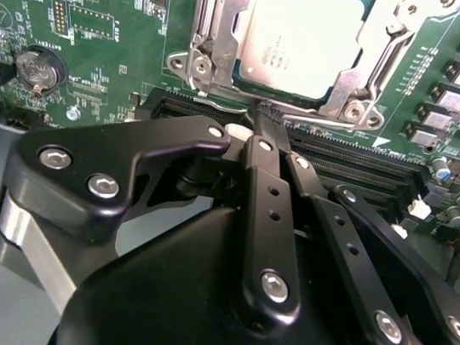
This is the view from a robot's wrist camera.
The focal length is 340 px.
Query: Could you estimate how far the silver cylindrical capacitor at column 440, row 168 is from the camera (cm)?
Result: 15.8 centimeters
